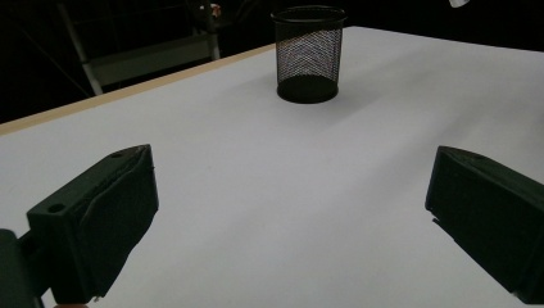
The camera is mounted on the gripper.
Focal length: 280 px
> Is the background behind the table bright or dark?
Dark
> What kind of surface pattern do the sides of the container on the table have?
Its sides have a fine mesh pattern.
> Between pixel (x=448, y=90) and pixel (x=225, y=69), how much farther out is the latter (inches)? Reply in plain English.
With pixel (x=448, y=90) set to zero depth, pixel (x=225, y=69) sits at 4.1 in.
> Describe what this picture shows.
A black mesh cup stands on a white tabletop, with two dark gripper fingers in the foreground.
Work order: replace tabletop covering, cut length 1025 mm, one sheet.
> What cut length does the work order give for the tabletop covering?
1025 mm
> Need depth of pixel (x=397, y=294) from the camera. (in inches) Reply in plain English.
Pixel (x=397, y=294) lies at roughly 6.3 in from the camera.
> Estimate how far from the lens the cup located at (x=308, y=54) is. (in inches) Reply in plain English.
The camera sees the cup located at (x=308, y=54) at a depth of 12.7 in.
